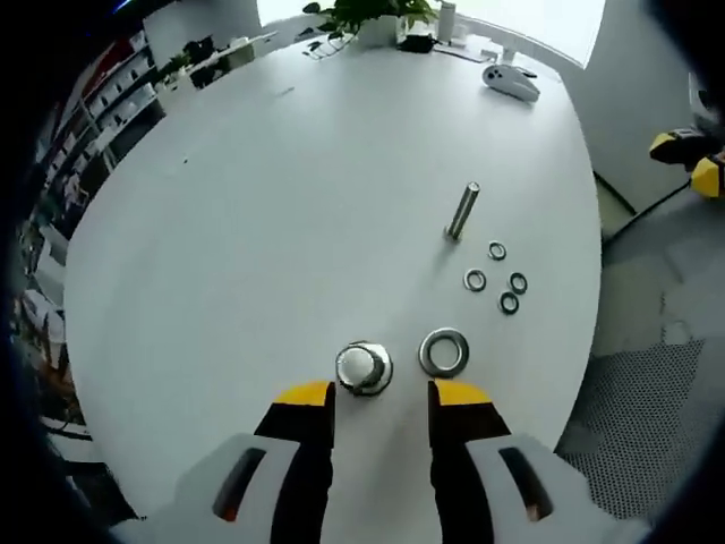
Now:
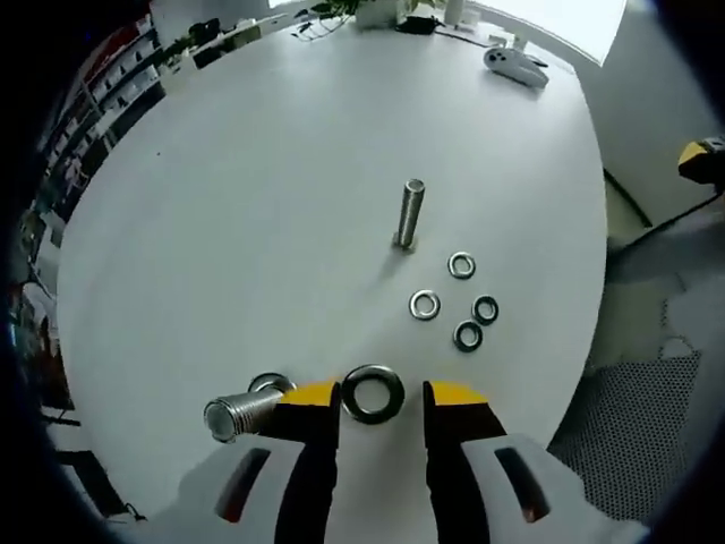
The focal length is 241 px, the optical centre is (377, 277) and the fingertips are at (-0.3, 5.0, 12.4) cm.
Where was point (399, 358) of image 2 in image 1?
[461, 322]
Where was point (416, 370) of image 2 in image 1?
[475, 330]
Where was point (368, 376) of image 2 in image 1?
[440, 338]
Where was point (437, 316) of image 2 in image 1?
[485, 288]
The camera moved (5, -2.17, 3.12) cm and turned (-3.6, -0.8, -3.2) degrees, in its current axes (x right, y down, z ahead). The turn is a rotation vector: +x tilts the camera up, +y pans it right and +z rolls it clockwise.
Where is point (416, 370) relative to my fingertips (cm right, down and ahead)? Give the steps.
Same point in image 1: (475, 330)
Lens distortion: too large to triangulate
Depth ≈ 13.5 cm
Right of the camera ≈ 2.3 cm
Down from the camera ≈ 5.5 cm
Offset = (right, down, depth) - fingertips = (2.3, 5.5, 13.5) - (-0.3, 5.0, 12.4) = (2.6, 0.5, 1.1) cm
Between the fingers? maybe
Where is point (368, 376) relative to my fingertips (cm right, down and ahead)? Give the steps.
Same point in image 1: (440, 338)
Lens distortion: small
Corrected for the turn = (440, 338) rotated by (3.6, 0.8, 3.2) degrees = (440, 326)
Shift in x = 440 - 368 = 72 px
Pixels from centre = 440 - 377 = 63 px
Depth = (focal length * move right - pixels from centre * move ahead) / shift = (241 * 5 - 63 * 3.12) / 72 = (1205 - 196.56) / 72 = 1008.44 / 72 = 14.0 cm
Right of the camera ≈ -0.5 cm
Down from the camera ≈ 6.1 cm
Offset = (right, down, depth) - fingertips = (-0.5, 6.1, 14.0) - (-0.3, 5.0, 12.4) = (-0.2, 1.1, 1.6) cm
Between the fingers? maybe
